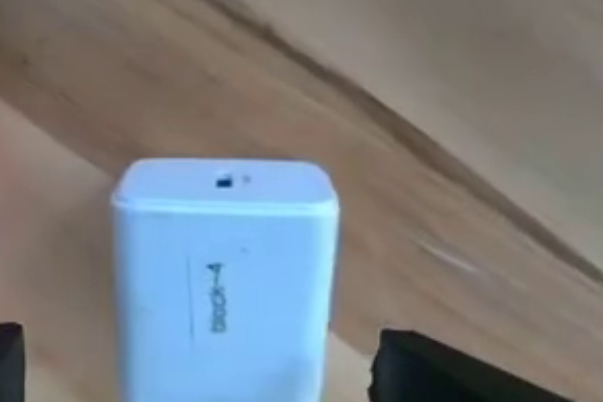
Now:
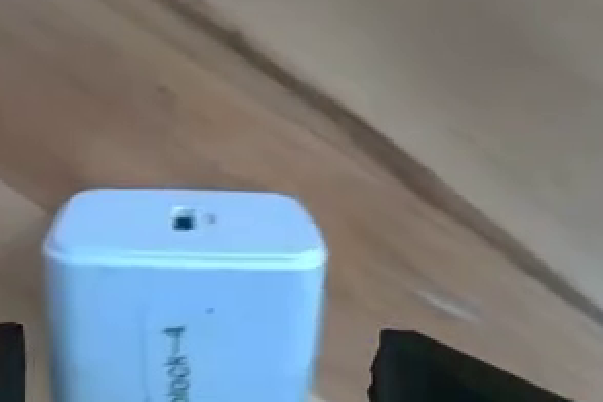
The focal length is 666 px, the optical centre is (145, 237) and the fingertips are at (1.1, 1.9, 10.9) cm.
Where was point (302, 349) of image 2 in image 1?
[321, 282]
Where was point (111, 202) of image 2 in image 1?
[165, 166]
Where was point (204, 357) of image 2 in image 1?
[238, 289]
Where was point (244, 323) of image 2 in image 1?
[272, 261]
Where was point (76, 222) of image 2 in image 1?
[137, 181]
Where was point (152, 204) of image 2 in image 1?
[198, 168]
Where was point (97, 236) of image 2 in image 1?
[154, 190]
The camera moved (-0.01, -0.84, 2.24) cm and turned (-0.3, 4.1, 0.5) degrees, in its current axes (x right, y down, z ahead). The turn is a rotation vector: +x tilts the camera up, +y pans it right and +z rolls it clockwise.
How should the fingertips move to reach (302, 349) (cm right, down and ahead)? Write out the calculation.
Match in image 1: (321, 282)
Lens distortion: small
With the camera's turn undone = (321, 282) rotated by (0.3, -4.1, -0.5) degrees = (271, 276)
Disparity in y = 276 − 349 = -73 px
Pixels from centre = 276 − 237 = 39 px
Depth = (focal length × move down − pixels from centre × move ahead) / disparity = (666 × (-0.84) − 39 × 2.24) / (-73) = (-559.44 − 87.36) / (-73) = -646.8 / (-73) = 8.9 cm
Right of the camera = (x − centre x) × depth / focal length = (302 − 145) × 8.9 / 666 = 2.1 cm
Down from the camera = (y − centre y) × depth / focal length = (349 − 237) × 8.9 / 666 = 1.5 cm
From the fingertips = (right, down, depth) − fingertips = (2.1, 1.5, 8.9) − (1.1, 1.9, 10.9) = (1.0, -0.4, -2.0) cm
Is that point where the fingertips would close? maybe
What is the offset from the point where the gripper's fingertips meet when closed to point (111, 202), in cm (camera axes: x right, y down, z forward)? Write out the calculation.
Match in image 1: (165, 166)
Lens distortion: small
With the camera's turn undone = (165, 166) rotated by (0.3, -4.1, -0.5) degrees = (117, 162)
Disparity in y = 162 − 202 = -40 px
Pixels from centre = 162 − 237 = -75 px
Depth = (focal length × move down − pixels from centre × move ahead) / disparity = (666 × (-0.84) − (-75) × 2.24) / (-40) = (-559.44 − (-168)) / (-40) = -391.44 / (-40) = 9.8 cm
Right of the camera = (x − centre x) × depth / focal length = (111 − 145) × 9.8 / 666 = -0.5 cm
Down from the camera = (y − centre y) × depth / focal length = (202 − 237) × 9.8 / 666 = -0.5 cm
From the fingertips = (right, down, depth) − fingertips = (-0.5, -0.5, 9.8) − (1.1, 1.9, 10.9) = (-1.6, -2.4, -1.1) cm
Is that point where the fingertips would close? no
